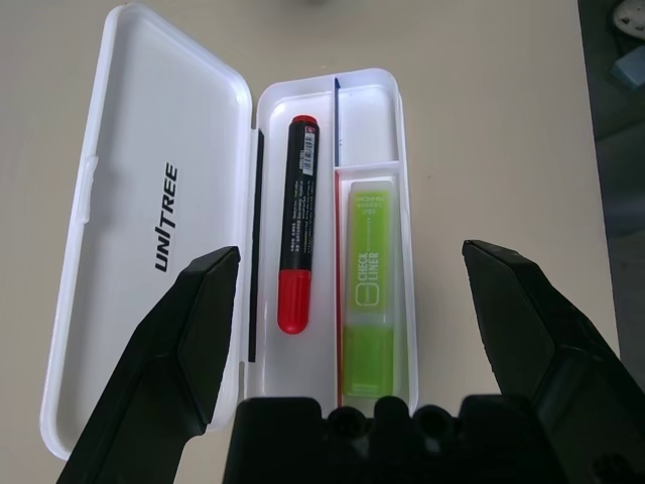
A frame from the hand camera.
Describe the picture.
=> An open white case holding a black and red marker and a green highlighter lies on a beige surface, with a black gripper's open fingers in front of it.
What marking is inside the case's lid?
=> The word UNITREE is printed in black letters inside the white lid.
What's the grasp width for the marker near [297, 222]? Measure in mm. A rough figure will do.
=> 17
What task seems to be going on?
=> The gripper seems to be either picking an item from the open pencil case or putting one into it.
